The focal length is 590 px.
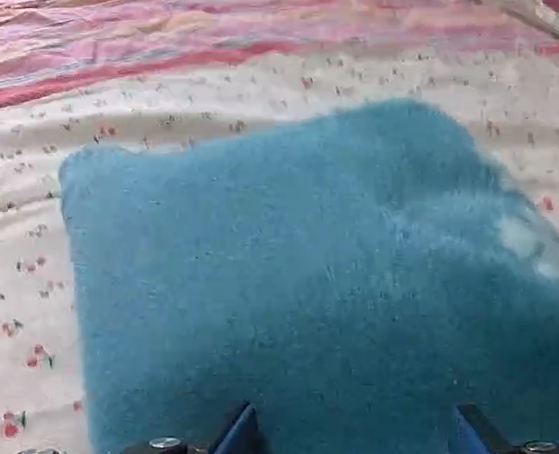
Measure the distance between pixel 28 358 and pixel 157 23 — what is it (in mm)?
549

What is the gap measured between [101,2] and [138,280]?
75.7 centimetres

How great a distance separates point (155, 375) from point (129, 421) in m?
0.016

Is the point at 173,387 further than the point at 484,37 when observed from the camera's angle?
No

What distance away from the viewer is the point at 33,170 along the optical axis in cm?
41.9

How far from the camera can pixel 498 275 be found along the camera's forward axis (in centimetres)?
17.8

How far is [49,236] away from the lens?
0.355 meters

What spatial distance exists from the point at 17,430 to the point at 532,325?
0.214 m

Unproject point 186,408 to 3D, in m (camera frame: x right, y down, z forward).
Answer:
(-0.026, 0.049, 0.155)

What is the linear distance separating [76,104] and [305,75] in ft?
0.752

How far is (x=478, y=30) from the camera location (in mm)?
796

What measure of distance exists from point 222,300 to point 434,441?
7.4cm

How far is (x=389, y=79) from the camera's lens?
59.8cm

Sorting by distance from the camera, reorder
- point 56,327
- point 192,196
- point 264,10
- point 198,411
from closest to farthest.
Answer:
point 198,411 → point 192,196 → point 56,327 → point 264,10

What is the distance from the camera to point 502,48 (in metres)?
0.753

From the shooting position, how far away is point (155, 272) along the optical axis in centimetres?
19.6

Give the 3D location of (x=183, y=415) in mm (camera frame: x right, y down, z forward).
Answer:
(-27, 51, 154)

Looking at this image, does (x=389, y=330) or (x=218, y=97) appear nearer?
(x=389, y=330)

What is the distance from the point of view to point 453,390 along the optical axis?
157 millimetres

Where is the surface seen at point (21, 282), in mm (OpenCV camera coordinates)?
(-152, 29, 319)

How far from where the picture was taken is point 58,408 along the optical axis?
0.802 ft

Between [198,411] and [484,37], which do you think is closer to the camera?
[198,411]

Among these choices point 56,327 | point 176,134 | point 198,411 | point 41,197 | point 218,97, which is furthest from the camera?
point 218,97
